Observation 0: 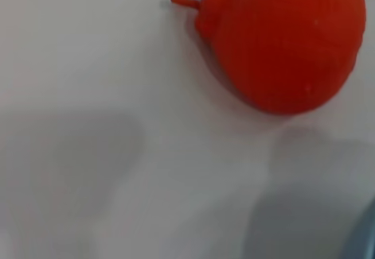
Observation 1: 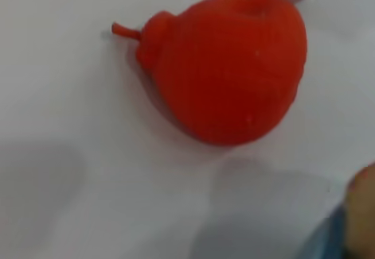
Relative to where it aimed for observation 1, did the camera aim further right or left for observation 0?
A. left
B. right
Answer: A.
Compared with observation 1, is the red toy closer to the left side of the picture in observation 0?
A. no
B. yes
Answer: A.
